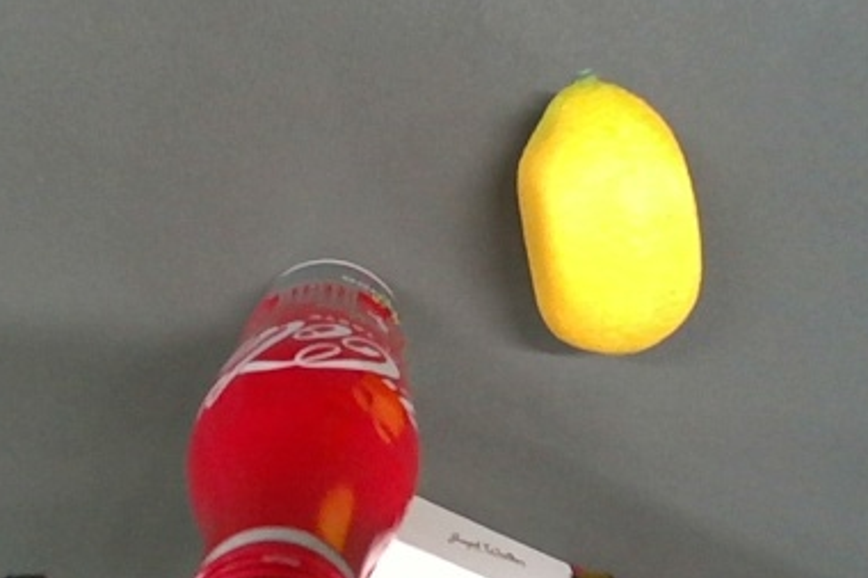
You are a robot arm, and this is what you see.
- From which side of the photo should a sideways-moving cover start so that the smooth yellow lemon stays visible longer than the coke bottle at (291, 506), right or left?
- left
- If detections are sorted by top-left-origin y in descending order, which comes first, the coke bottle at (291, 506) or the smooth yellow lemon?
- the coke bottle
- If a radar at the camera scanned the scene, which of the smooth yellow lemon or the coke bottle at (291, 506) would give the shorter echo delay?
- the coke bottle
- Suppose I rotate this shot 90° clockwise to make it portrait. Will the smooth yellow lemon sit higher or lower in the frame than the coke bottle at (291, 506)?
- lower
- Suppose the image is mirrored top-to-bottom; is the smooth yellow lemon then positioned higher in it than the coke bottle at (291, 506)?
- no
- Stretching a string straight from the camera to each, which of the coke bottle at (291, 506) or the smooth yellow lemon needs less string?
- the coke bottle
